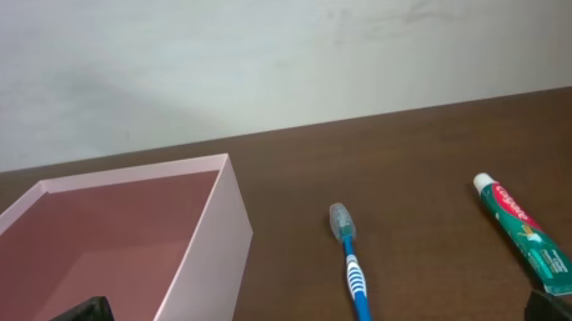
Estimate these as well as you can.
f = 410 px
Does hugging the right side of the frame give less or more clearance from the toothpaste tube than hugging the left side?
Less
Which gripper side, right or left, should face the toothpaste tube for a sideways push, as the camera sees it?
Right
